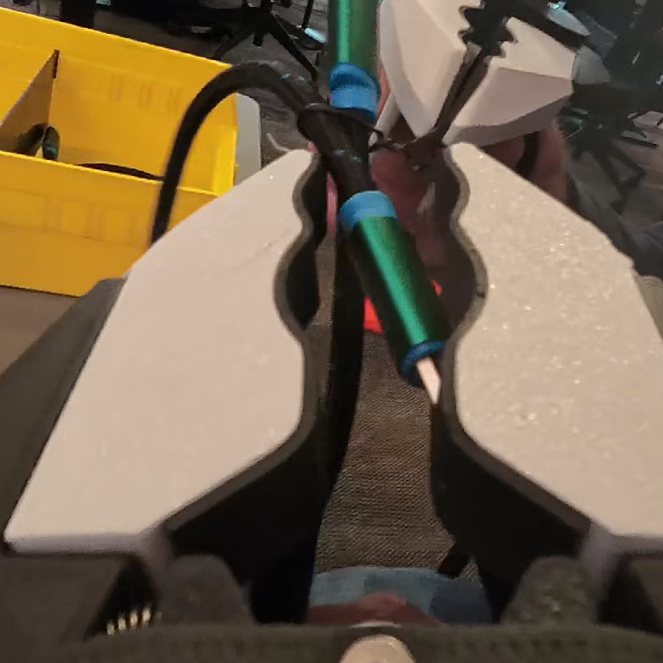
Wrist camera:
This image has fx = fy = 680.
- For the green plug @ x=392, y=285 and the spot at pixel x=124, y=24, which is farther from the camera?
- The spot at pixel x=124, y=24.
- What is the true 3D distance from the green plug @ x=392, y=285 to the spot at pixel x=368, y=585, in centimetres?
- 33.5 cm.
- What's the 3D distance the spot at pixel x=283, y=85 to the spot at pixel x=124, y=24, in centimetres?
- 282.6 cm.
